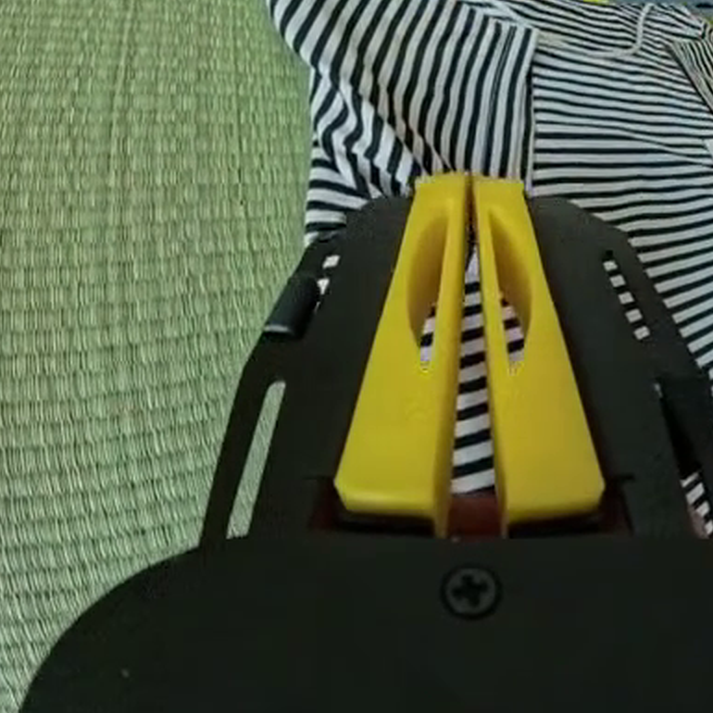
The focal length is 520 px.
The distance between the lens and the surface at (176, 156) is 25.6 centimeters.
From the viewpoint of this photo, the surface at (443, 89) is 31.8 centimeters away.
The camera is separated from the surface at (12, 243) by 21.7 centimeters.
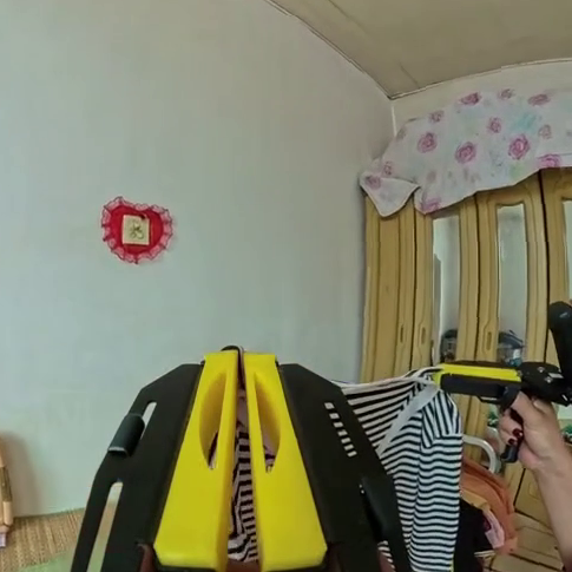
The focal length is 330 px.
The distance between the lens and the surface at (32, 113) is 128.2 centimeters.
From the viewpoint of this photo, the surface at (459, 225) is 254.3 centimeters away.
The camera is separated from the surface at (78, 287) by 143.6 centimeters.
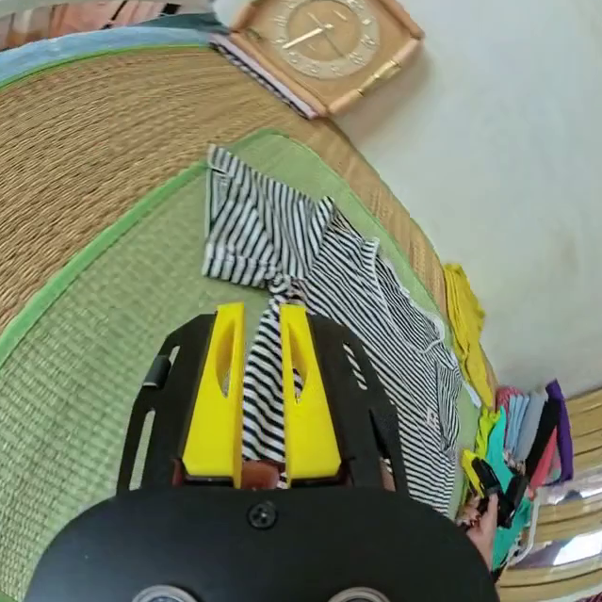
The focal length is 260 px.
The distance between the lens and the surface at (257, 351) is 29.5 centimeters.
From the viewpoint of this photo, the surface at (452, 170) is 84.6 centimeters away.
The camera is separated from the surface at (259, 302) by 33.7 centimeters.
